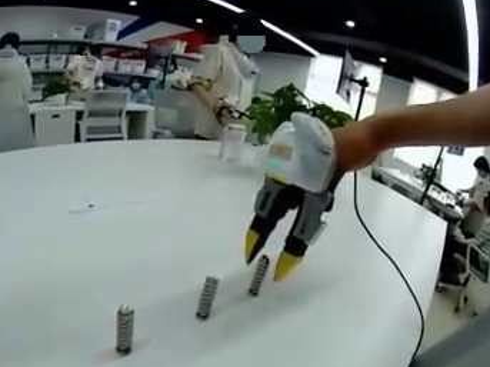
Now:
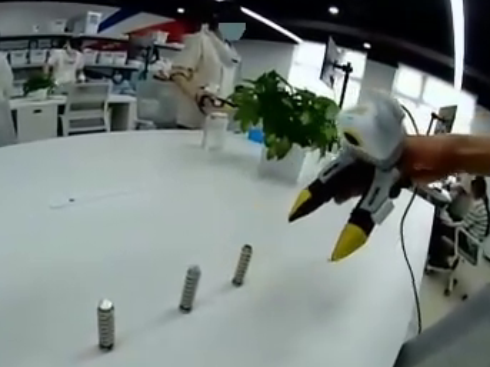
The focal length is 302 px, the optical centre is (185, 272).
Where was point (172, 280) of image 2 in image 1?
[189, 287]
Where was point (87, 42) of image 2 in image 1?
[106, 49]
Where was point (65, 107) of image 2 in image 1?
[83, 113]
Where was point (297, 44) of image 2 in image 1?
[314, 58]
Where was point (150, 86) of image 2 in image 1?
[168, 95]
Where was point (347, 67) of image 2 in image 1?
[363, 82]
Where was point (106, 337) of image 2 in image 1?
[124, 341]
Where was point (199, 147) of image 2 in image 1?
[216, 158]
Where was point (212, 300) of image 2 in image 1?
[229, 309]
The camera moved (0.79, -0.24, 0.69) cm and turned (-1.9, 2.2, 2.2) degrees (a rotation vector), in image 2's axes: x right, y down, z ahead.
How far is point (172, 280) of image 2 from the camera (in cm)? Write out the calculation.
Same point in image 1: (189, 287)
Lens distortion: small
Without the rotation = (189, 287) rotated by (1.9, -2.2, -2.2) degrees = (178, 277)
Parallax in x = 178 − 172 = 6 px, too small to triangulate
Estimated depth ≈ 39.0 cm
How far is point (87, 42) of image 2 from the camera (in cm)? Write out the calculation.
Same point in image 1: (106, 49)
Lens distortion: too large to triangulate
Estimated depth ≈ 404.1 cm
